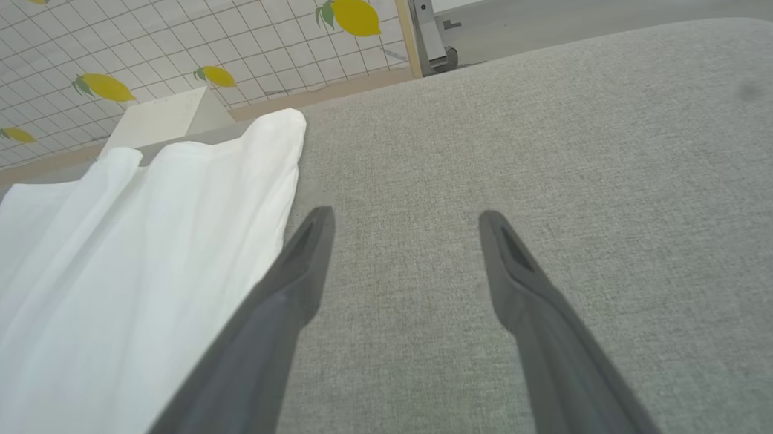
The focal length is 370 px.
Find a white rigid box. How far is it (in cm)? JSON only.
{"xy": [163, 119], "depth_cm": 74.4}
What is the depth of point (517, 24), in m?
0.881
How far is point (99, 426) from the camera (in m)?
0.164
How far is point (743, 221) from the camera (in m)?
0.162
